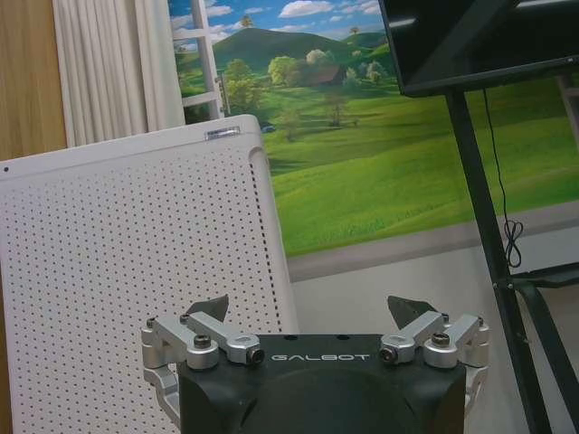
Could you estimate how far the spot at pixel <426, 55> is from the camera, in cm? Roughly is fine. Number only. 98
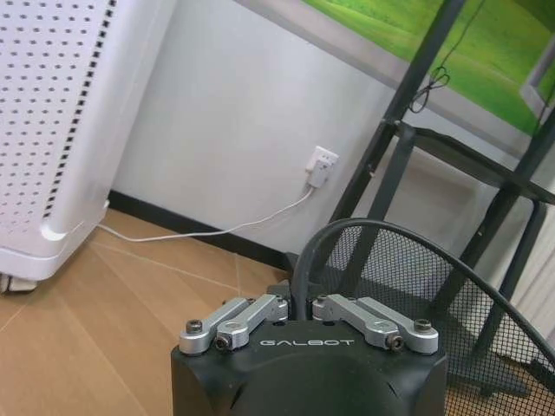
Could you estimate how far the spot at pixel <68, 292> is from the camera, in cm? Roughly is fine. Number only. 64
